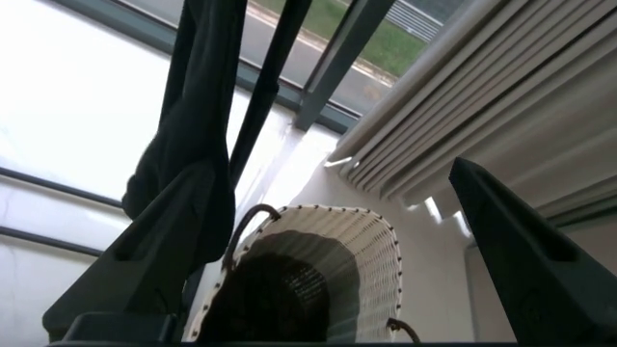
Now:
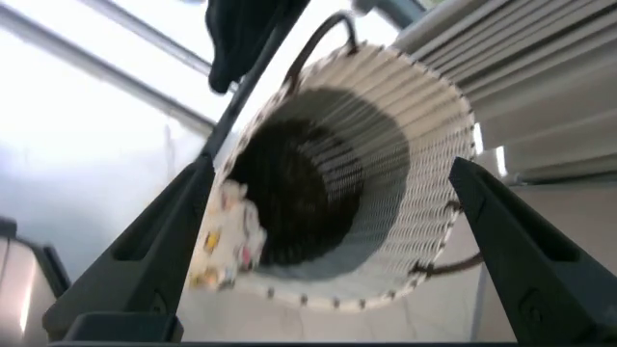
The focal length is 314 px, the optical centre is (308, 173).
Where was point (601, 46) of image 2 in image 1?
[496, 125]
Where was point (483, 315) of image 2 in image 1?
out of view
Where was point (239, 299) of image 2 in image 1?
out of view
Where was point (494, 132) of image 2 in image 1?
[449, 199]
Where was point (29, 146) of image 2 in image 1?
out of view
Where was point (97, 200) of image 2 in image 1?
out of view
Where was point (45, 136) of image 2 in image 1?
out of view
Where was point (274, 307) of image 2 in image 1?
out of view
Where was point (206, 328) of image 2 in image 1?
out of view
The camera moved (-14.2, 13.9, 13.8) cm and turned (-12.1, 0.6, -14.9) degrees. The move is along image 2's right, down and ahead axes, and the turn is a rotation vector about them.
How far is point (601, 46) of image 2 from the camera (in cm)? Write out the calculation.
Match in image 1: (496, 125)
Lens distortion: small
Corrected for the turn = (496, 125) rotated by (12.1, -0.6, 14.9) degrees = (514, 108)
Disparity in x = 514 - 601 = -87 px
Pixels from centre = 514 - 308 = 206 px
Depth = (focal length × move right - pixels from centre × move ahead) / disparity = (314 × (-14.2) - 206 × 13.8) / (-87) = (-4458.8 - 2842.8) / (-87) = -7301.6 / (-87) = 83.9 cm
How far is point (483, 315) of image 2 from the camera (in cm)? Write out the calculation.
Match in image 1: out of view, so can't triangulate
Depth ≈ 106.7 cm
